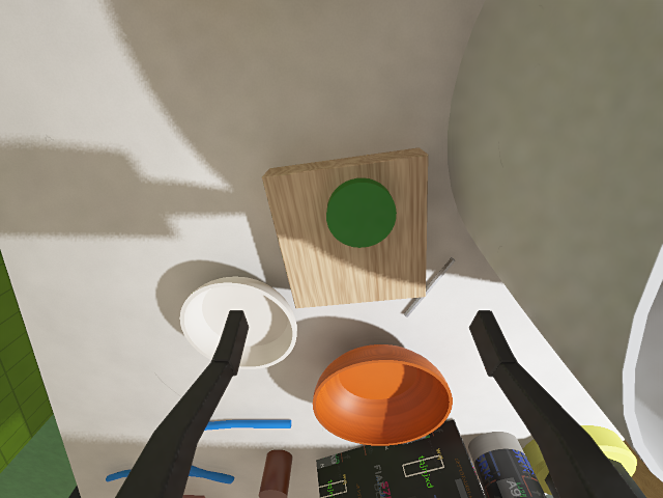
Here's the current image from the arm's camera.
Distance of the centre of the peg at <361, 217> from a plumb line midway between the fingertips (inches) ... 1
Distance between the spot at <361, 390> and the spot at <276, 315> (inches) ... 4
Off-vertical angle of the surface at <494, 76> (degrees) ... 3
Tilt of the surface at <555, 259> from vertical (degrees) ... 0
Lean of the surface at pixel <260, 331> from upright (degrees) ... 90
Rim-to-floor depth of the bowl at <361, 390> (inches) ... 1
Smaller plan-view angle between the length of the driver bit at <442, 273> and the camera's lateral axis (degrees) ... 63
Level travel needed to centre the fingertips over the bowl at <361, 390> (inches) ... 5
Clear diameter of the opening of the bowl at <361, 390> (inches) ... 4
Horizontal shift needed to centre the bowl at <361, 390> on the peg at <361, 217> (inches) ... 6
